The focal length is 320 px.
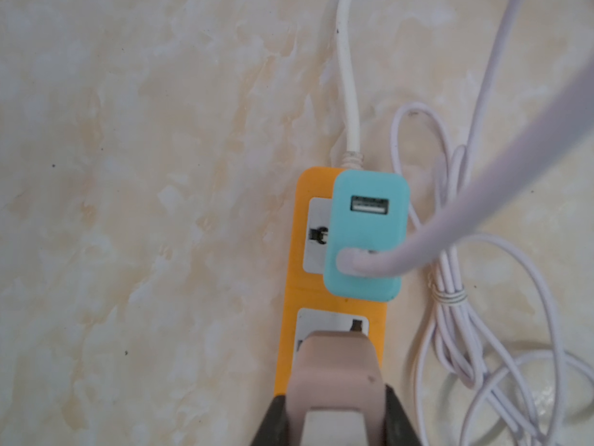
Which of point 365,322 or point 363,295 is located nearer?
point 363,295

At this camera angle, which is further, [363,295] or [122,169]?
[122,169]

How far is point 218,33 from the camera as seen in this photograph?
21.0cm

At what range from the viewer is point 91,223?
0.218 metres

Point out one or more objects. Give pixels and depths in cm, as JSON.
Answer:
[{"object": "pink adapter", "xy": [333, 376], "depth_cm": 8.0}, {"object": "orange power strip", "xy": [307, 291], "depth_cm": 15.2}, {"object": "teal adapter", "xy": [367, 236], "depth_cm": 10.4}]

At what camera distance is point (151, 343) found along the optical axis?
0.202m

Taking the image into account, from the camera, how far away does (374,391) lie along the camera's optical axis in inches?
3.04

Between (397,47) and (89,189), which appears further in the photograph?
(89,189)

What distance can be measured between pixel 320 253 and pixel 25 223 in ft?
0.652

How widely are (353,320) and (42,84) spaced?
9.65 inches

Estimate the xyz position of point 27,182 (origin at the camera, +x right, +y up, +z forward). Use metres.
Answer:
(-0.171, 0.023, 0.231)

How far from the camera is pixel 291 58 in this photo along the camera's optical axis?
0.648 ft

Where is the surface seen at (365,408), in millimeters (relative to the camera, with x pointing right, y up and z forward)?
(17, -42, 77)

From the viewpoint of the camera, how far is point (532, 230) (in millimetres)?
159

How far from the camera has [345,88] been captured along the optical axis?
0.596 feet

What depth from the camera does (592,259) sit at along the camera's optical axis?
151 millimetres

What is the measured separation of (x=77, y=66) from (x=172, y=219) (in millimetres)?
116

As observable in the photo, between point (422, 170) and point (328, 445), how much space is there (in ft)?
0.472
